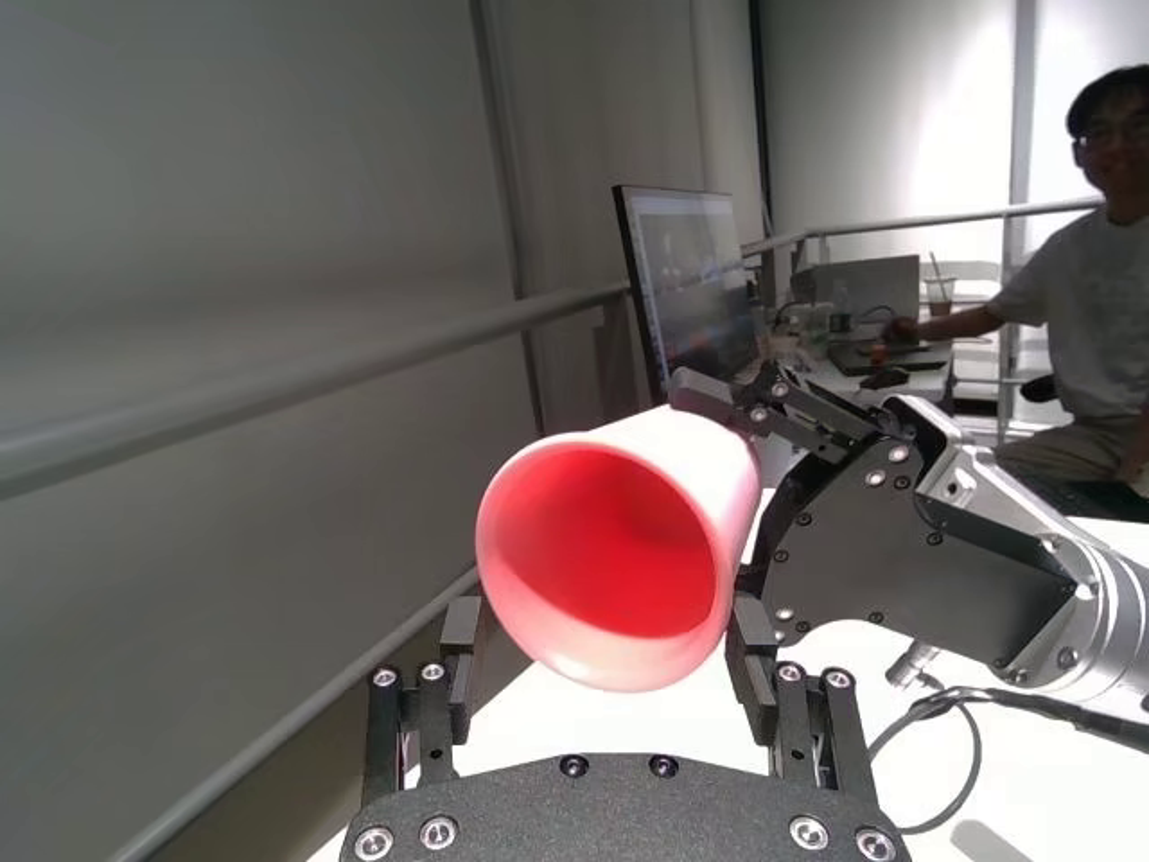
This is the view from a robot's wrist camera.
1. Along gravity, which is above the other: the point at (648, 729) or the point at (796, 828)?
the point at (796, 828)
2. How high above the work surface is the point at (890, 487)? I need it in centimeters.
23.6 cm
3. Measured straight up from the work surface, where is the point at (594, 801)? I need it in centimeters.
24.4 cm
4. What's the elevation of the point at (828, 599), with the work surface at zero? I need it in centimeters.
19.3 cm
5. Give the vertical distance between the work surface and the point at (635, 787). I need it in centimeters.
24.3 cm
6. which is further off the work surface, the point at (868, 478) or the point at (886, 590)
the point at (868, 478)
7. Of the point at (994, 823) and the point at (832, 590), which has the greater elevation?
the point at (832, 590)
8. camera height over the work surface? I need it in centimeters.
32.2 cm
